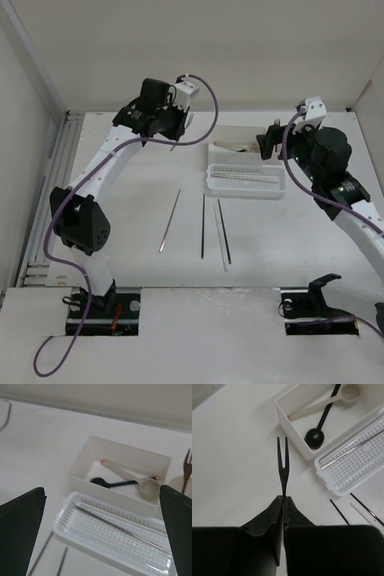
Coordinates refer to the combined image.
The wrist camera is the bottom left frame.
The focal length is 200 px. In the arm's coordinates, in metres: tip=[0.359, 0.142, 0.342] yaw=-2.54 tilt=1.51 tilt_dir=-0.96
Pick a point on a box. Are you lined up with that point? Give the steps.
Box: pixel (121, 454)
Spot straight below the gripper: (122, 565)
Offset right in the picture ≈ 0.011 m
Offset up in the picture ≈ 0.237 m
Picture right, in the arm's axes = (cos(yaw), sin(yaw)) = (cos(-2.54), sin(-2.54)) = (-0.824, -0.566)
Picture up, in the arm's axes = (-sin(yaw), cos(yaw)) = (0.566, -0.824)
Move = offset right × picture right + offset up × picture up = 0.011 × (-0.824, -0.566) + 0.237 × (0.566, -0.824) = (0.125, -0.202) m
Target = tip + move = (0.359, 0.142) + (0.125, -0.202) = (0.484, -0.060) m
Distance to move = √(0.125² + (-0.202)²) = 0.238 m
Lined up (within 0.02 m)? 0.238 ≥ 0.02, so no
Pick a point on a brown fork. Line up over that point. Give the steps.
Brown fork: pixel (189, 466)
Spot straight below the gripper: (122, 565)
Offset right in the picture ≈ 0.148 m
Offset up in the picture ≈ 0.161 m
Picture right, in the arm's axes = (cos(yaw), sin(yaw)) = (cos(-2.54), sin(-2.54)) = (-0.824, -0.566)
Picture up, in the arm's axes = (-sin(yaw), cos(yaw)) = (0.566, -0.824)
Move = offset right × picture right + offset up × picture up = 0.148 × (-0.824, -0.566) + 0.161 × (0.566, -0.824) = (-0.031, -0.216) m
Target = tip + move = (0.359, 0.142) + (-0.031, -0.216) = (0.328, -0.074) m
Distance to move = √((-0.031)² + (-0.216)²) = 0.218 m
Lined up already (within 0.02 m)? 0.218 ≥ 0.02, so no
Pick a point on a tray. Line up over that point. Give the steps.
Tray: pixel (62, 512)
Spot straight below the gripper: (122, 565)
Offset right in the picture ≈ -0.128 m
Offset up in the picture ≈ 0.106 m
Picture right, in the arm's axes = (cos(yaw), sin(yaw)) = (cos(-2.54), sin(-2.54)) = (-0.824, -0.566)
Picture up, in the arm's axes = (-sin(yaw), cos(yaw)) = (0.566, -0.824)
Move = offset right × picture right + offset up × picture up = -0.128 × (-0.824, -0.566) + 0.106 × (0.566, -0.824) = (0.165, -0.015) m
Target = tip + move = (0.359, 0.142) + (0.165, -0.015) = (0.524, 0.127) m
Distance to move = √(0.165² + (-0.015)²) = 0.166 m
Lined up already (within 0.02 m)? 0.166 ≥ 0.02, so no
